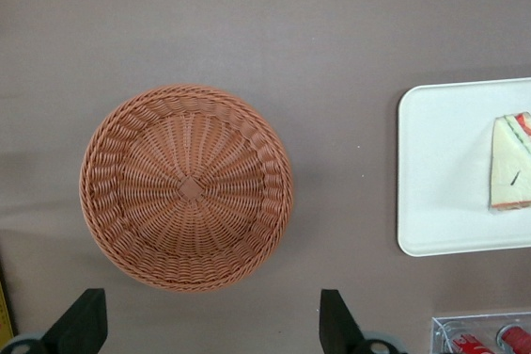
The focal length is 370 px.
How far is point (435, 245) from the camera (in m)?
0.585
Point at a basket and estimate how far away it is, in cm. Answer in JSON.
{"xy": [186, 187], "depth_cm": 54.2}
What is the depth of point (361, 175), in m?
0.561
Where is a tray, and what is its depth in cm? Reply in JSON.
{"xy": [452, 174], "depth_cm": 56.3}
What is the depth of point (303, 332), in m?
0.610
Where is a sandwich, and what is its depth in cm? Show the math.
Position in the image: (515, 162)
Endpoints: (515, 114), (515, 208)
Span in the image = 208 − 114 = 94 px
True span ≈ 14.1 cm
Distance = focal length × true span ÷ span in the image = 370 × 14.1 ÷ 94 = 55.5 cm
